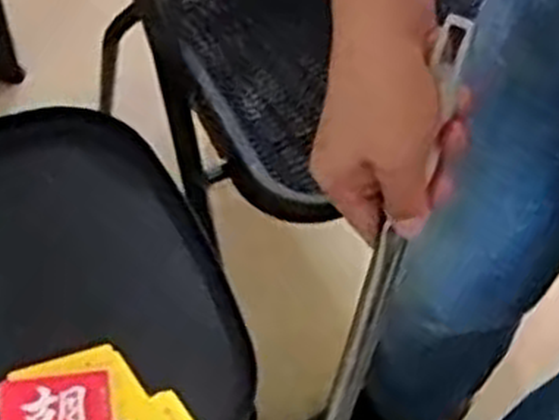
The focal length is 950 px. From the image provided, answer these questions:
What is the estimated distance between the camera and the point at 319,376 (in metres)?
1.27

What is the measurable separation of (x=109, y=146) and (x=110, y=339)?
183 millimetres

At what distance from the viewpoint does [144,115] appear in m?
1.30

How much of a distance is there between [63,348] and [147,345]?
0.07m

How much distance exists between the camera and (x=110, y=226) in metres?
0.83

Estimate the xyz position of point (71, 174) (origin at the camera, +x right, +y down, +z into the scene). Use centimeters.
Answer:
(-18.6, -3.2, 85.2)

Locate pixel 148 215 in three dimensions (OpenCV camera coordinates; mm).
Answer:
(-115, 5, 838)

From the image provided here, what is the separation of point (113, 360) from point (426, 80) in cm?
40.4

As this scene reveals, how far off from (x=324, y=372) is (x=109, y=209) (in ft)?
1.74

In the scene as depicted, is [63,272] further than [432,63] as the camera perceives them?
Yes

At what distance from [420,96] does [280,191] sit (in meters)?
0.46

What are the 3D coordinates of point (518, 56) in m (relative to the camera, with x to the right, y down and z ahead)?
(0.160, -0.102, 0.643)

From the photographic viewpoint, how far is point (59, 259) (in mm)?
819

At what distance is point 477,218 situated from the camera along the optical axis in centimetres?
72.2

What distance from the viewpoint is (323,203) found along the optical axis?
37.94 inches

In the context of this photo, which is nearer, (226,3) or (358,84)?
(358,84)

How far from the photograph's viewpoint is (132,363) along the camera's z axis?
2.571 feet

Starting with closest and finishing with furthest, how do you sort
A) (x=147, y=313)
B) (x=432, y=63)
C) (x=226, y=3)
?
(x=432, y=63) → (x=147, y=313) → (x=226, y=3)

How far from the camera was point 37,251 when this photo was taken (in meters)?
0.82

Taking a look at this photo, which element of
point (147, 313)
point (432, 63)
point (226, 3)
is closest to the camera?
point (432, 63)

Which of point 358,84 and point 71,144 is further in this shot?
point 71,144

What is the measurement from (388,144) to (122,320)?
1.245 feet

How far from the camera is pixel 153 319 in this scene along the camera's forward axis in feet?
2.64
